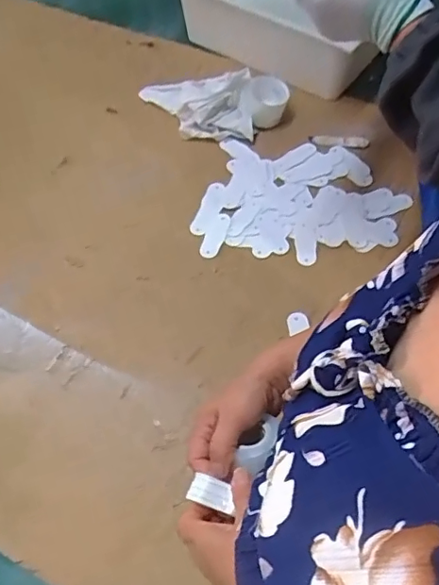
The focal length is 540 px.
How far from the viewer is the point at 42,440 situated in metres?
0.651

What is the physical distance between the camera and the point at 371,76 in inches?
38.88

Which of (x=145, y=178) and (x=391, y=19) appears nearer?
(x=391, y=19)

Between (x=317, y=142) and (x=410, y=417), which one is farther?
(x=317, y=142)

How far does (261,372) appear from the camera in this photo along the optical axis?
498 mm

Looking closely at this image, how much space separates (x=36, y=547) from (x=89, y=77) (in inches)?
35.77

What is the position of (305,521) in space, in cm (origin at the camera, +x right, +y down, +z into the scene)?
(3.9, 10.6, 24.1)

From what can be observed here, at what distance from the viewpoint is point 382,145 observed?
0.881 meters

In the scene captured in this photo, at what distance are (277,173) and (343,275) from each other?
0.210 metres

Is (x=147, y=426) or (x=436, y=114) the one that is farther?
(x=147, y=426)

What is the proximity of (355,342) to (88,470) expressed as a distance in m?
0.469

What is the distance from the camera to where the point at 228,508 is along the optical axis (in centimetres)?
43.5

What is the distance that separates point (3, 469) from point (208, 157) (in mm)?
563

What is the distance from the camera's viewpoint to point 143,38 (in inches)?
42.03

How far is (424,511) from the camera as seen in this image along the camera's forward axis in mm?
184

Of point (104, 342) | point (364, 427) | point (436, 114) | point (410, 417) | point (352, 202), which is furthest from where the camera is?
point (352, 202)

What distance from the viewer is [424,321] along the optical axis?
24.0 centimetres

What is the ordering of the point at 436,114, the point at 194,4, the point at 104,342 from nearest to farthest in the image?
the point at 436,114
the point at 104,342
the point at 194,4

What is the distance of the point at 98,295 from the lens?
749 mm

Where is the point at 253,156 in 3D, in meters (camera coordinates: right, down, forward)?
(0.052, -0.213, 0.881)

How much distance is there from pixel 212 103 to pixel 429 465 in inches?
31.29

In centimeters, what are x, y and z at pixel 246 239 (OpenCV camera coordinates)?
(3.9, -7.5, 79.6)

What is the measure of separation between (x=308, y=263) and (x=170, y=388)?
10.49 inches
